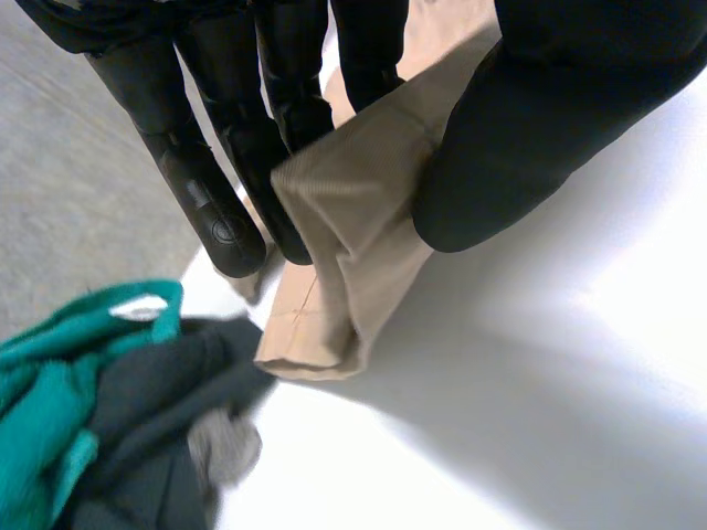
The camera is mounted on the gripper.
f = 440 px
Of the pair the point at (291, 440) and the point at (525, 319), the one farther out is the point at (291, 440).
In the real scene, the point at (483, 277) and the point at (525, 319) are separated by 4 centimeters, point to point.
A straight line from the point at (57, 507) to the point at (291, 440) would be 14 centimeters long.
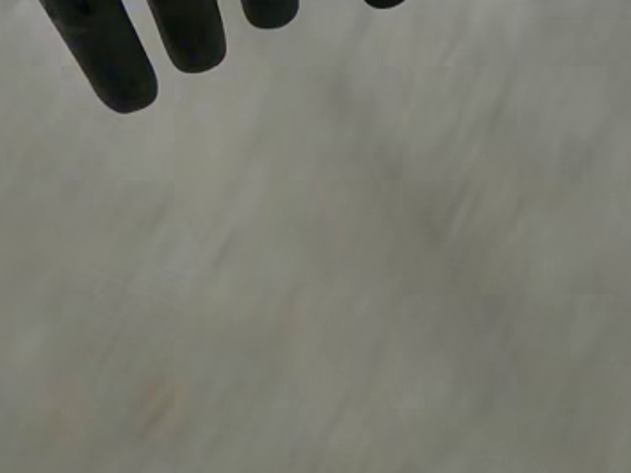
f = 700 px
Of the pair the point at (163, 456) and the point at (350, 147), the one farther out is the point at (350, 147).
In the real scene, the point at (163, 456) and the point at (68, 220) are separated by 20 centimeters, point to point.
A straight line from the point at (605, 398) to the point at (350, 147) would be 33 centimeters long.
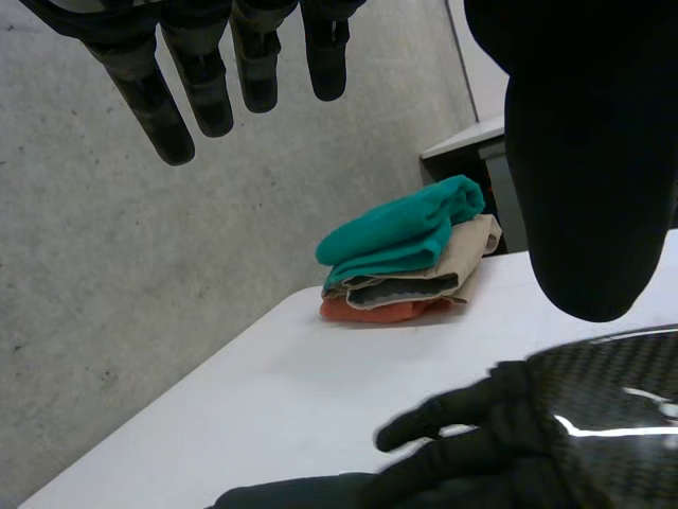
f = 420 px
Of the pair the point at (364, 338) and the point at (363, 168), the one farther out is the point at (363, 168).
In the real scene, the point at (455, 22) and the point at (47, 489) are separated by 267 centimeters, point to point.
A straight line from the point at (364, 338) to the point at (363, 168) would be 84 centimeters long.
